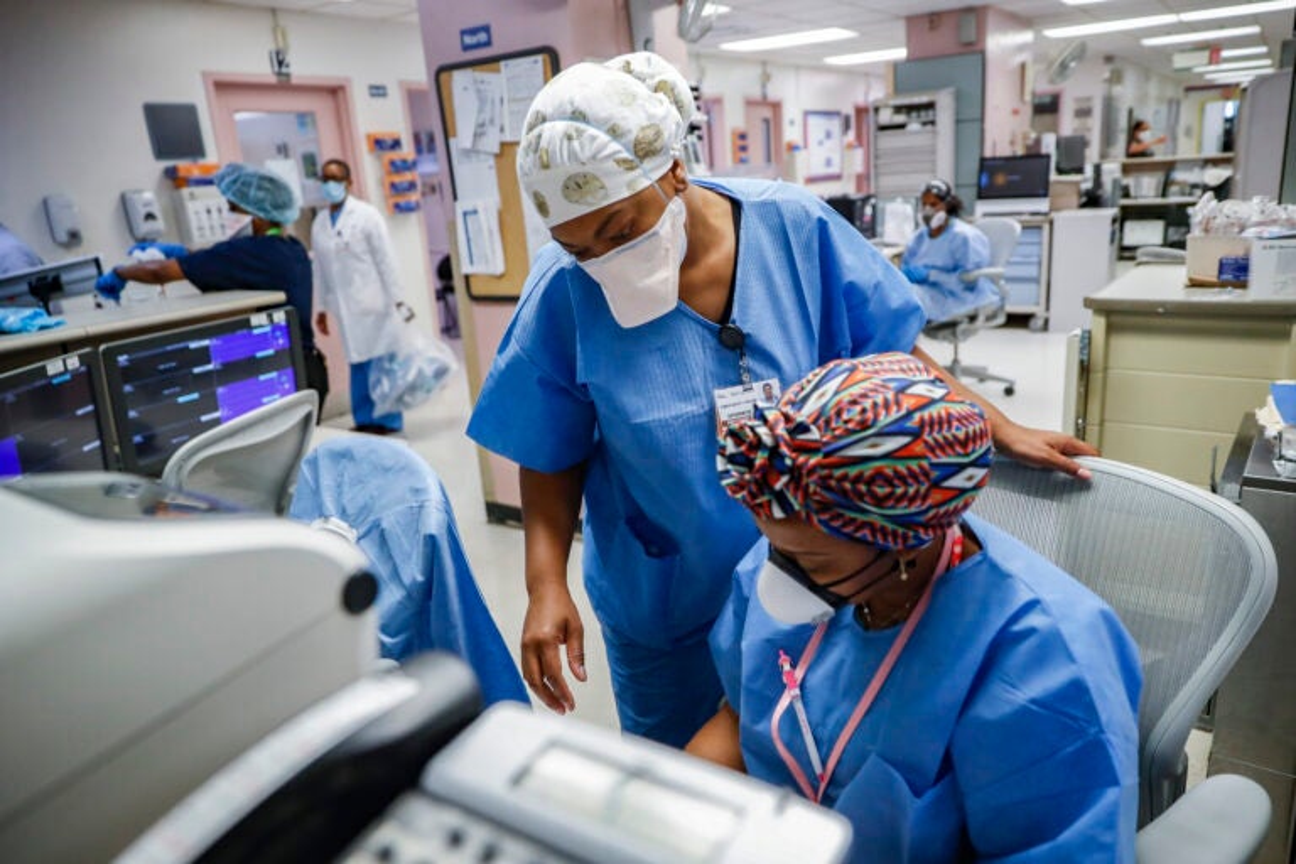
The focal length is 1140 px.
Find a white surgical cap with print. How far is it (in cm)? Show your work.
Location: (601, 134)
Opposite edges: (527, 196), (677, 71)
Size in pixels = √((677 - 527)² + (196 - 71)²) = 195 px
Physical size ≈ 24.0 cm
Distance = focal length × physical size / size in pixels = 1140 × 24.0 / 195 = 140.3 cm
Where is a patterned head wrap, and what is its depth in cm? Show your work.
Location: (863, 454)
Opposite edges: (718, 461), (991, 448)
Size in pixels = √((991 - 718)² + (461 - 448)²) = 273 px
Physical size ≈ 26.3 cm
Distance = focal length × physical size / size in pixels = 1140 × 26.3 / 273 = 109.8 cm
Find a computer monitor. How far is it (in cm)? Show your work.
Location: (198, 382)
Opposite edges: (113, 421), (297, 334)
Size in pixels = √((297 - 113)² + (421 - 334)²) = 204 px
Physical size ≈ 46.6 cm
Distance = focal length × physical size / size in pixels = 1140 × 46.6 / 204 = 260.4 cm
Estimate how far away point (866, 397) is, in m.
1.09
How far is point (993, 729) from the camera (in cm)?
109.9
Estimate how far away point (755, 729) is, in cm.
128.5
